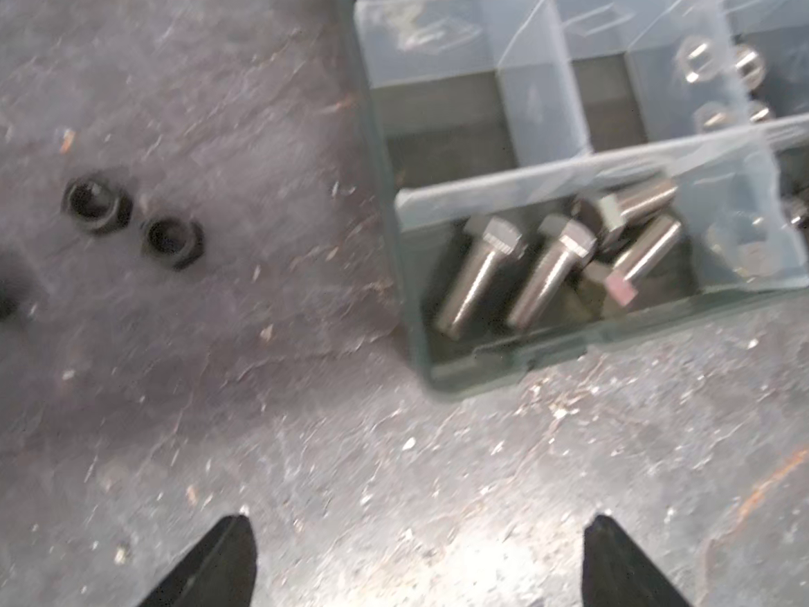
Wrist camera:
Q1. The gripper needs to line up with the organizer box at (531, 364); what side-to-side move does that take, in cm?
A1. right by 4.5 cm

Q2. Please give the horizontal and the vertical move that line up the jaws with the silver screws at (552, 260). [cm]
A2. right by 6.3 cm, up by 0.5 cm

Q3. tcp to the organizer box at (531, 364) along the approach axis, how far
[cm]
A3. about 7.7 cm

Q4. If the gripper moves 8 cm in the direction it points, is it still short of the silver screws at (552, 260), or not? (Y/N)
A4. Y

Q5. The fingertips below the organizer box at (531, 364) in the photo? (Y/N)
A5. Y

